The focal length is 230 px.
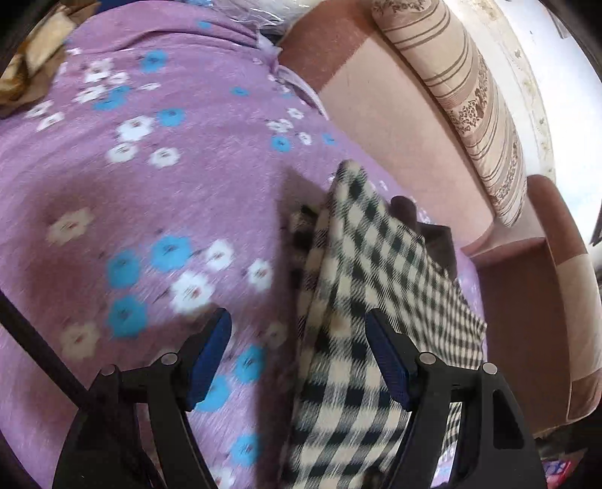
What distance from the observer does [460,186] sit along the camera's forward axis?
440 millimetres

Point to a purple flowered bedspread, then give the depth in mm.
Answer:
[158, 187], 122 mm

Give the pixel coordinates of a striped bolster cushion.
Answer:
(474,98)

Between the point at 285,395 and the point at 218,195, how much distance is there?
140 millimetres

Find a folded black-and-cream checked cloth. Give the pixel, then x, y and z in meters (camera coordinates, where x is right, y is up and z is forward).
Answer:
(376,271), at (0.064, -0.016, 0.188)

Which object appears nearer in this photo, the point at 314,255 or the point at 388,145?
the point at 314,255

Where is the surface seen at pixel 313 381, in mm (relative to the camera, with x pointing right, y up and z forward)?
(8, -67, 108)

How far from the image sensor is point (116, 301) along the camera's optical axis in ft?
0.288

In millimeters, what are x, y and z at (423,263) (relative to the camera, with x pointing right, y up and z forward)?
(144, -13, 245)

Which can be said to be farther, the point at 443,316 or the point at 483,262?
the point at 483,262

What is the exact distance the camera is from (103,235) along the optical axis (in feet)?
0.301

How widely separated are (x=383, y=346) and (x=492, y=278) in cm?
94.9

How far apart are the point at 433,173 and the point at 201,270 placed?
0.487 metres

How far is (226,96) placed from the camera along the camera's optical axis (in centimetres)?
18.8

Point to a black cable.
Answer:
(41, 338)

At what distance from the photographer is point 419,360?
0.234 feet

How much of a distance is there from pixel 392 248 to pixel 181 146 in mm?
202

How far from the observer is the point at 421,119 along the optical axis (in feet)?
1.112

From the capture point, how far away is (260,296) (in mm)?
145

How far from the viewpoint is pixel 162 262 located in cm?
11.2

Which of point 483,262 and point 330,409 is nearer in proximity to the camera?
point 330,409
